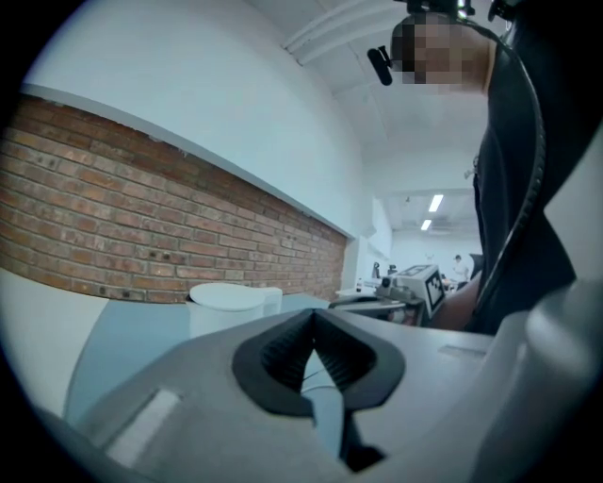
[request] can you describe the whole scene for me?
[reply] it's a fisheye view of a bright indoor room, with a grey device and its black gripper in the foreground. a brick wall with white above it runs along the left, with a white round container in front of it. on the right someone in dark clothing leans in, and there's equipment and another person in white further back.
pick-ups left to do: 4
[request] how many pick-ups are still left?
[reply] 4 pick-ups left
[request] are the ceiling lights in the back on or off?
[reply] they're on and glowing white.
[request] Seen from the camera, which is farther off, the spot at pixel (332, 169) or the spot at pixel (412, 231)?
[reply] In this photo, of the spot at pixel (332, 169) and the spot at pixel (412, 231), the more distant one is the spot at pixel (412, 231).
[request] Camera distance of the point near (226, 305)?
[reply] Seen from the camera, the point near (226, 305) lies at a depth of 7.2 inches.
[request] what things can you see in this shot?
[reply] there's a brick and white wall, a white round container, a black gripper, a person in dark clothes, some equipment and ceiling lights.
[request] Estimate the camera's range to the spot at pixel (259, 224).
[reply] The spot at pixel (259, 224) has a depth from the camera of 33.5 inches.
